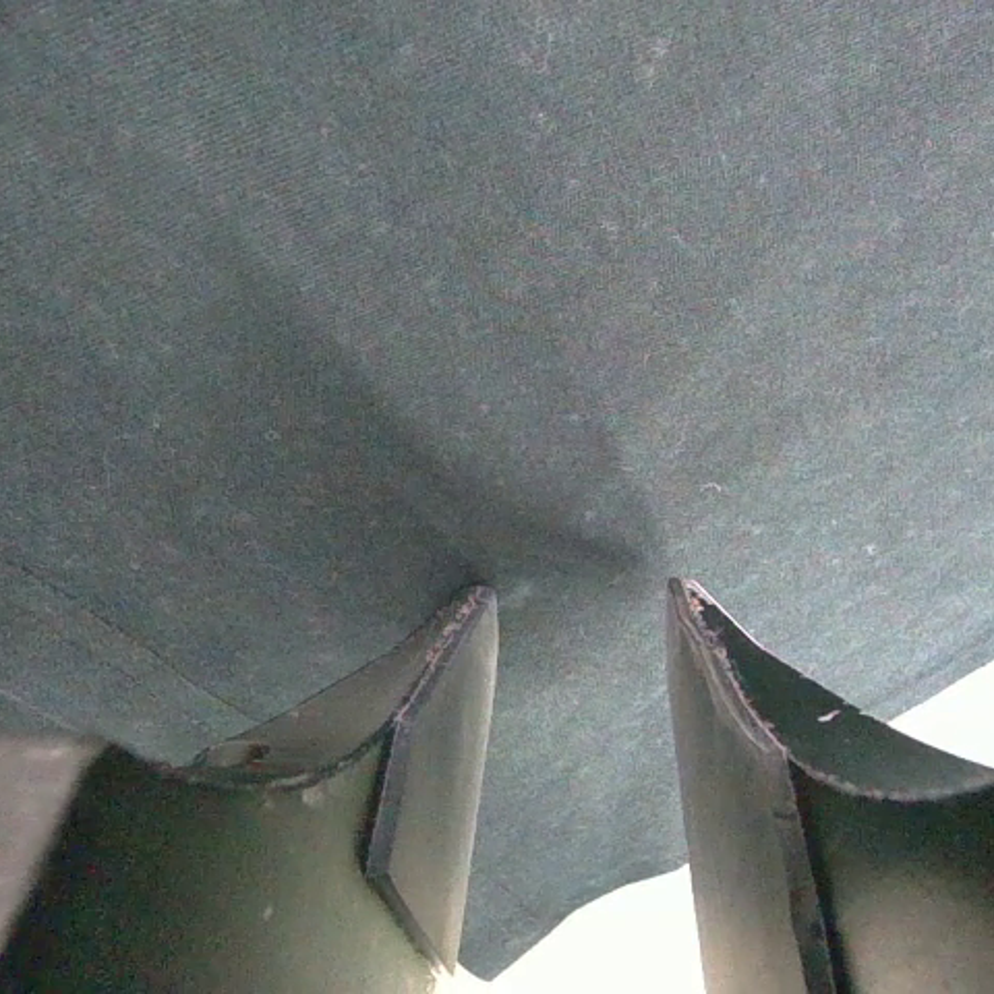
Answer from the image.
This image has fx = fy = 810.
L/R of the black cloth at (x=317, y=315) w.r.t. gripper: left
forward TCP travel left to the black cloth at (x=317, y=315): 10 mm
